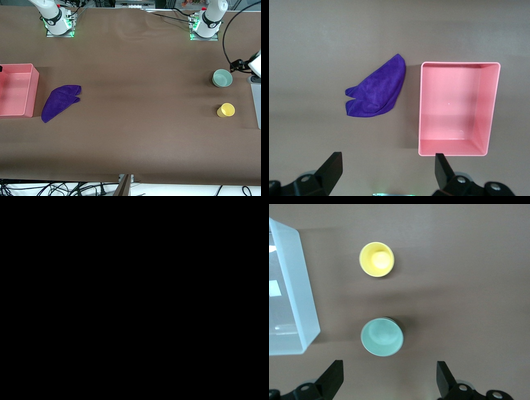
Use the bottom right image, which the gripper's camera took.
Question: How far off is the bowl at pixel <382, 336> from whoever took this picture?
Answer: Approximately 47.8 cm.

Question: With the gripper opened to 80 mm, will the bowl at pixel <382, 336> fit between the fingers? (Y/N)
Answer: N

